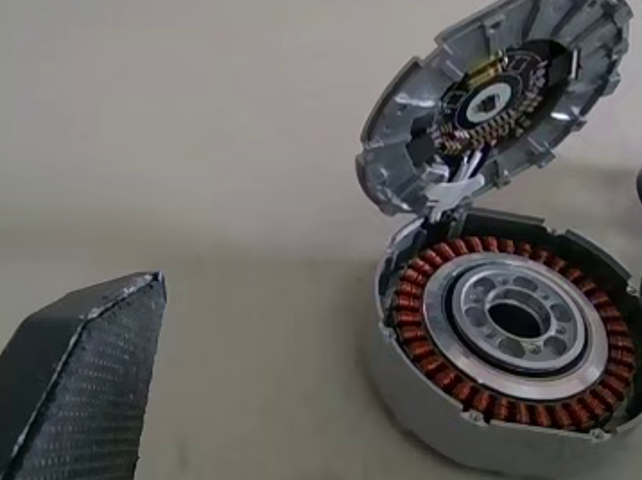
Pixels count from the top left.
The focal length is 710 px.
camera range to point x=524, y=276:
23.2 cm.
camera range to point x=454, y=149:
21.5 cm.
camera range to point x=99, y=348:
7.9 cm.
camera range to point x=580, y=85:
20.8 cm.
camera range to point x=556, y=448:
18.8 cm.
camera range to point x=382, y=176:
20.3 cm.
